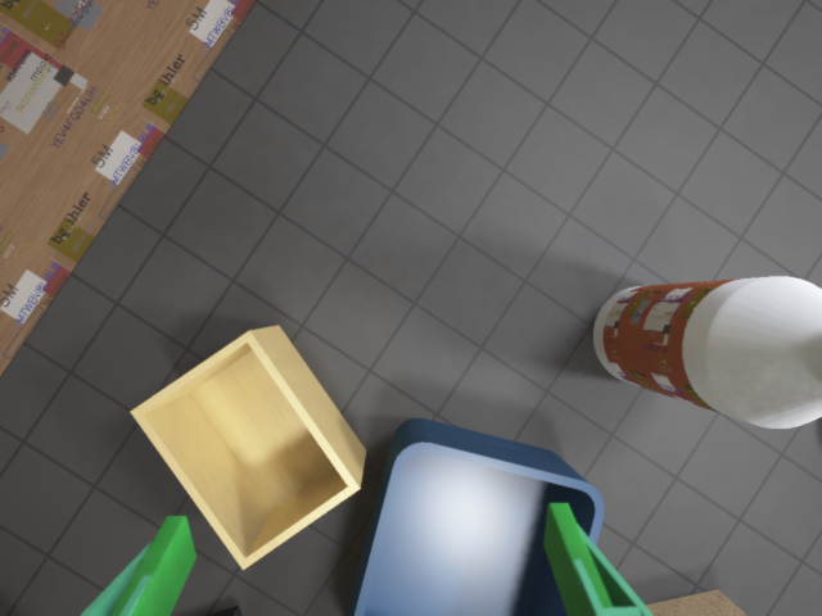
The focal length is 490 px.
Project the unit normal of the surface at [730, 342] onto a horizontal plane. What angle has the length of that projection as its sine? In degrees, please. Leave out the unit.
59
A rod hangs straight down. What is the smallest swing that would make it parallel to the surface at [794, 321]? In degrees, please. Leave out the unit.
31
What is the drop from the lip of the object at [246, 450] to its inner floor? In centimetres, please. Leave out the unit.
6
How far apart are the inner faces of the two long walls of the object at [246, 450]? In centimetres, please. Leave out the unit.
6
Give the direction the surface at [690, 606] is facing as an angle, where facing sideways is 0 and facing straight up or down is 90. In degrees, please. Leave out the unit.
0
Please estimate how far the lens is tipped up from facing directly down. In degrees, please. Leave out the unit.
2
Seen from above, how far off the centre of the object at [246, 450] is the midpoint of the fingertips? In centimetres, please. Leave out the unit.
7
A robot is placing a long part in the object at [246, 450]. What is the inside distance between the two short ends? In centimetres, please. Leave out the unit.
9
